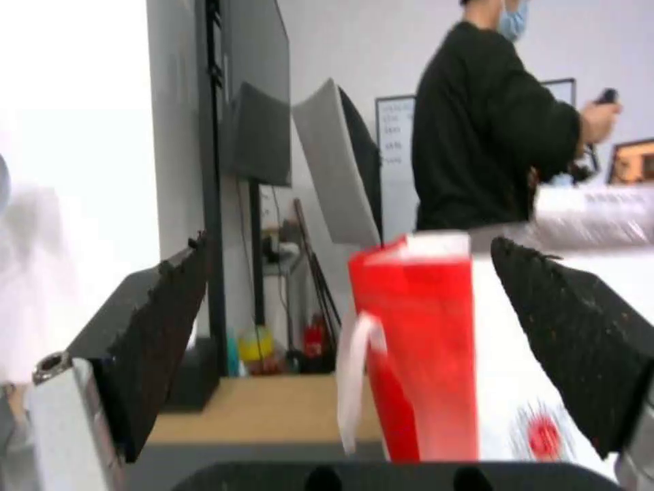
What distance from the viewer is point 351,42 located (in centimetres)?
260.6

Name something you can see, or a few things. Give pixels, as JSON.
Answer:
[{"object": "white-and-red takeout bag", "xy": [437, 354]}]

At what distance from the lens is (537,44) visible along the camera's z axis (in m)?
2.508

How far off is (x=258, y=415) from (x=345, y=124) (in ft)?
3.947

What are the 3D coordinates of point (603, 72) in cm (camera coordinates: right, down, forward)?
(208.8, -98.3, 247.0)

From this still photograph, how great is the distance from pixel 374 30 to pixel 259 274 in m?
1.878

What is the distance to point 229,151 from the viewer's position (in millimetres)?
790

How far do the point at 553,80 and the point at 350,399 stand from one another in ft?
9.717

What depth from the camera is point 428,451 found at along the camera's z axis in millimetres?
248

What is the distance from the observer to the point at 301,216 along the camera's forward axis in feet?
8.674

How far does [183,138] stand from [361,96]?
1.906 meters

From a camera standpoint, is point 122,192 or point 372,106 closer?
point 122,192

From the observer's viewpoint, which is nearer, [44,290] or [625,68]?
[44,290]

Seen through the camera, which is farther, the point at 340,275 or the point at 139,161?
the point at 340,275

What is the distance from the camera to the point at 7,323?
859 mm

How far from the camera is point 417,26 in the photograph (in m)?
2.561

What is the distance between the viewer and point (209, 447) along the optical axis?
1.926 ft

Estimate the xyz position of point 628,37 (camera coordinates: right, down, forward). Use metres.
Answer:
(2.246, -1.163, 2.440)
